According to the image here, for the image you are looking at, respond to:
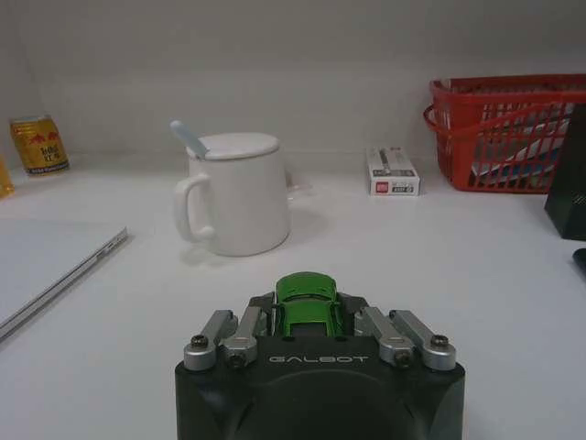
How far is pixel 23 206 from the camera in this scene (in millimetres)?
480

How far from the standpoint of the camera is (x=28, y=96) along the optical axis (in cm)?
67.1

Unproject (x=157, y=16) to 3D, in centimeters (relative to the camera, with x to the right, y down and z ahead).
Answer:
(-21.3, -33.6, 58.0)

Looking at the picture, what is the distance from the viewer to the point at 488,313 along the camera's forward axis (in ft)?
0.808

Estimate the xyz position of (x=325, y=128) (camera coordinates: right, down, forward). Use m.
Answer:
(0.062, -0.158, 0.602)

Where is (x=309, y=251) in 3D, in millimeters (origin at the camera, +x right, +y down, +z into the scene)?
(20, 26, 333)

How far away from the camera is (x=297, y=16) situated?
53.5 centimetres

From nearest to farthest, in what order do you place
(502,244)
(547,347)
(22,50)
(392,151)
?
(547,347) < (502,244) < (392,151) < (22,50)

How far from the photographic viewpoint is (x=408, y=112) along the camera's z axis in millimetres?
561

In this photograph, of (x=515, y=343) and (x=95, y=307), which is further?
(x=95, y=307)

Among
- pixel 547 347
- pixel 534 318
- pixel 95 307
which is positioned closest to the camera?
pixel 547 347

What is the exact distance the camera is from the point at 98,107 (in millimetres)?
677

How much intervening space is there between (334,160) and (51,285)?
1.373 ft

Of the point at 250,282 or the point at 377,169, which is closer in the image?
the point at 250,282

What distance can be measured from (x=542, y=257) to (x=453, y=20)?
0.366 metres

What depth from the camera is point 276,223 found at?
0.334 meters

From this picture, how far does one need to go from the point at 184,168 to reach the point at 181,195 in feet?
1.073

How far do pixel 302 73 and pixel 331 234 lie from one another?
0.326 metres

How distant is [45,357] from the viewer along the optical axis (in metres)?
0.232

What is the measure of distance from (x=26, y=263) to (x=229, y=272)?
18.3 cm

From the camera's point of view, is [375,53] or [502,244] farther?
[375,53]

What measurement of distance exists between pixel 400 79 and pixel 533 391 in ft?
1.543

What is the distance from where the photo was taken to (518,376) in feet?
0.657
